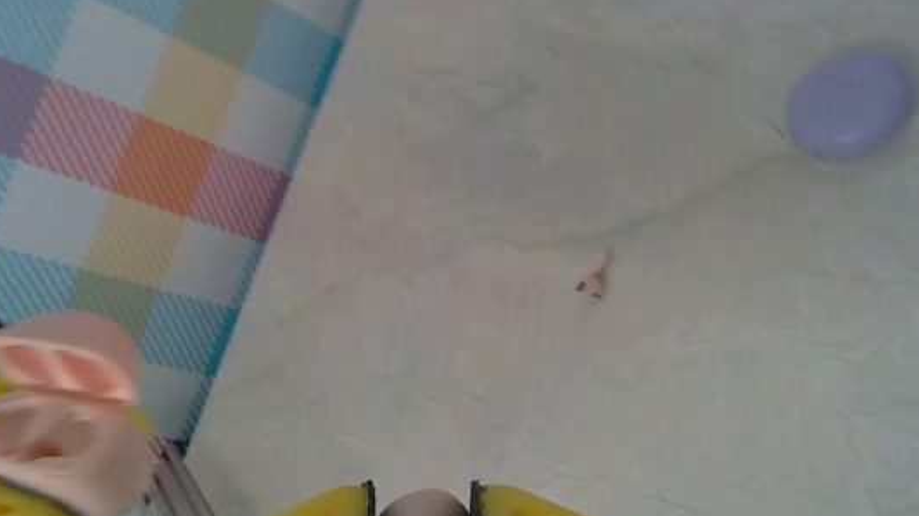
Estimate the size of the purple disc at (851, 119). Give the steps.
Actual size ≈ 4.9 cm
Edges: (851, 52), (851, 156)
Size in the image = 156 - 52 = 104 px
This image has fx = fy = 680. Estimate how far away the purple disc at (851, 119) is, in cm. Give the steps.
Depth = focal length × actual size / size in the image = 680 × 4.9 / 104 = 32.0 cm
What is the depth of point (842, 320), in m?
0.295
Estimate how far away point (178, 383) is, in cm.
80.5
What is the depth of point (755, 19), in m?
0.369
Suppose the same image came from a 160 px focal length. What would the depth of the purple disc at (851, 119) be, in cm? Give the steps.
Depth = focal length × actual size / size in the image = 160 × 4.9 / 104 = 7.5 cm
